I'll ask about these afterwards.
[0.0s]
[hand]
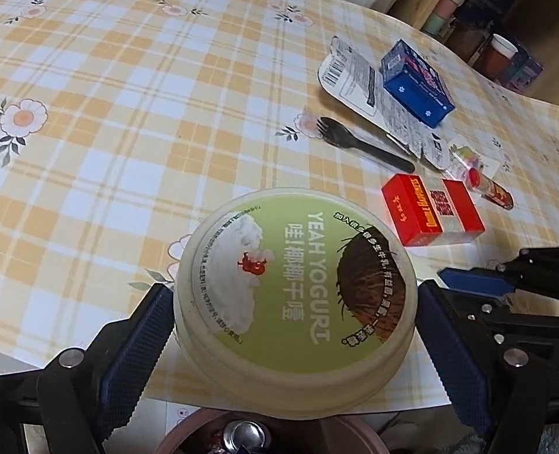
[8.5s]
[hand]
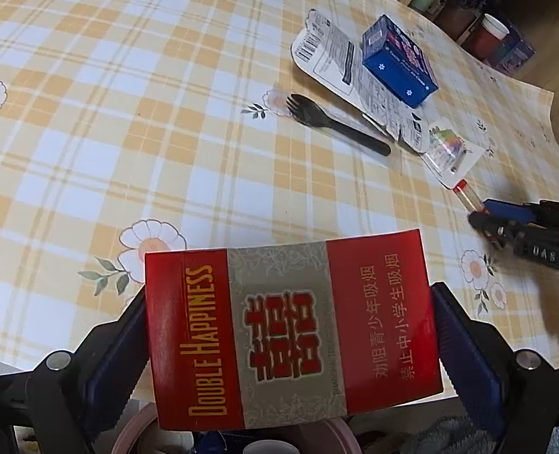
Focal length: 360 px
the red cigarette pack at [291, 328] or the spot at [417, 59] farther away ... the spot at [417, 59]
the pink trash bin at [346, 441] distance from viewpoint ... 33 cm
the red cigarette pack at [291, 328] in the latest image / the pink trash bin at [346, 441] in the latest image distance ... 31 cm
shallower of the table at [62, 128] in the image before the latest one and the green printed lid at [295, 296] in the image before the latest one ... the green printed lid
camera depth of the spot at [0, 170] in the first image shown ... 18 cm
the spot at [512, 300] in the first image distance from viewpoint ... 28 cm
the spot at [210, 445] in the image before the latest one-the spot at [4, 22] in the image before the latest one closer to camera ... the spot at [4, 22] in the image before the latest one
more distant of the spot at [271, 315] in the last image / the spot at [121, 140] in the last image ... the spot at [121, 140] in the last image
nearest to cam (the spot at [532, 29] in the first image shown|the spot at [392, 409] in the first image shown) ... the spot at [392, 409] in the first image shown
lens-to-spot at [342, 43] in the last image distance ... 32 cm
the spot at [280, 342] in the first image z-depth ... 10 cm
